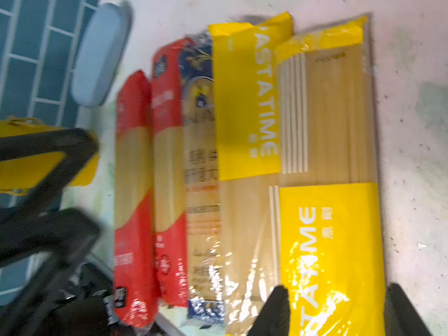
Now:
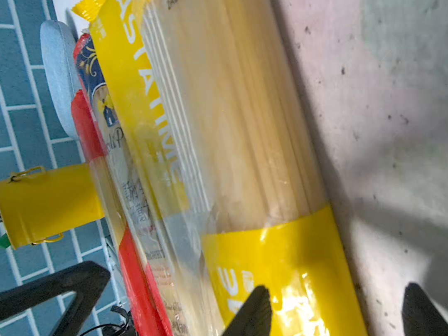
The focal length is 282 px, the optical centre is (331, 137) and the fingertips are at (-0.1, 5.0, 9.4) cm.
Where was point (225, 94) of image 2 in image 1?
[340, 113]
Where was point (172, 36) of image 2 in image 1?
[311, 75]
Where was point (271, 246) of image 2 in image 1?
[351, 193]
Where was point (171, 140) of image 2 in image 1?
[276, 128]
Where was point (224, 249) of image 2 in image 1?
[312, 195]
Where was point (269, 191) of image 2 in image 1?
[354, 167]
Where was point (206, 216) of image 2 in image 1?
[300, 175]
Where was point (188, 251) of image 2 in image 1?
[255, 202]
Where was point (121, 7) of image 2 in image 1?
[258, 41]
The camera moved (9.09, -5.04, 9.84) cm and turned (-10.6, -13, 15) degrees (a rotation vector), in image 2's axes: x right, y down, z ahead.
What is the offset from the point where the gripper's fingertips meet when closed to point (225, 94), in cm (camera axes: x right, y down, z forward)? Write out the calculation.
In image 1: (340, 113)
Lens distortion: small
Corrected for the turn = (340, 113) rotated by (10.6, 13, -15) degrees = (392, 47)
Parallax in x = 392 − 225 = 167 px
Pixels from centre = 392 − 331 = 61 px
Depth = (focal length × move right − pixels from centre × move ahead) / parallax = (282 × 9.09 − 61 × 9.84) / 167 = (2563.38 − 600.24) / 167 = 1963.14 / 167 = 11.8 cm
Right of the camera = (x − centre x) × depth / focal length = (225 − 331) × 11.8 / 282 = -4.4 cm
Down from the camera = (y − centre y) × depth / focal length = (94 − 137) × 11.8 / 282 = -1.8 cm
From the fingertips = (right, down, depth) − fingertips = (-4.4, -1.8, 11.8) − (-0.1, 5.0, 9.4) = (-4.3, -6.8, 2.4) cm
Is that point where the fingertips would close? no
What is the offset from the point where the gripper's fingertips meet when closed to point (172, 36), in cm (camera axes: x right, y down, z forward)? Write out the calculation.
In image 1: (311, 75)
Lens distortion: small
Corrected for the turn = (311, 75) rotated by (10.6, 13, -15) degrees = (352, 17)
Parallax in x = 352 − 172 = 180 px
Pixels from centre = 352 − 331 = 21 px
Depth = (focal length × move right − pixels from centre × move ahead) / parallax = (282 × 9.09 − 21 × 9.84) / 180 = (2563.38 − 206.64) / 180 = 2356.74 / 180 = 13.1 cm
Right of the camera ≈ -7.4 cm
Down from the camera ≈ -4.4 cm
From the fingertips = (right, down, depth) − fingertips = (-7.4, -4.4, 13.1) − (-0.1, 5.0, 9.4) = (-7.3, -9.4, 3.7) cm
Is that point where the fingertips would close? no
